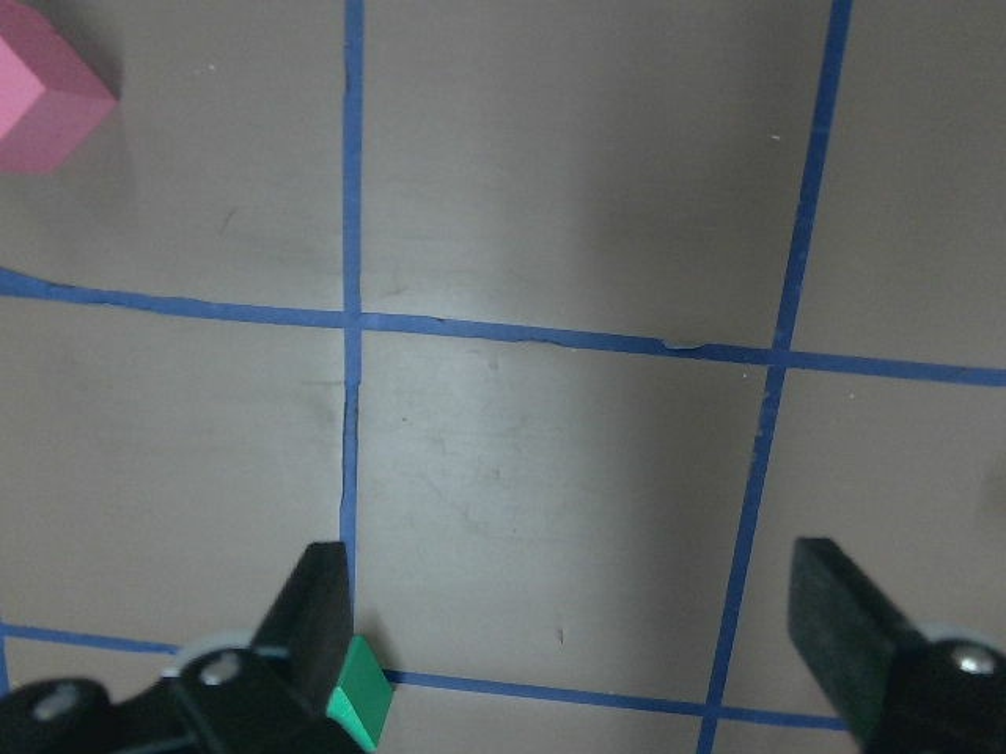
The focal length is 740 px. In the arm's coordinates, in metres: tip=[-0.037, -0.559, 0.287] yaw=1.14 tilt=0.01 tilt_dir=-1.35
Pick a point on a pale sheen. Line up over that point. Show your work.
Pale sheen: at (519, 409)
Where the gripper would land: (549, 342)
Gap right in the picture ~ -0.017 m
Gap up in the picture ~ -0.041 m
Picture right, in the arm's axes = (cos(yaw), sin(yaw)) = (cos(1.14), sin(1.14)) = (0.418, 0.909)
Picture up, in the arm's axes = (-sin(yaw), cos(yaw)) = (-0.909, 0.418)
Move = gap right * picture right + gap up * picture up = -0.017 * (0.418, 0.909) + (-0.041) * (-0.909, 0.418) = (0.030, -0.033) m
Target = tip + move = (-0.037, -0.559) + (0.030, -0.033) = (-0.007, -0.592) m
Distance to move = sqrt(0.030**2 + (-0.033)**2) = 0.045 m
Lined up to begin with (within 0.02 m)? 0.045 >= 0.02, so no
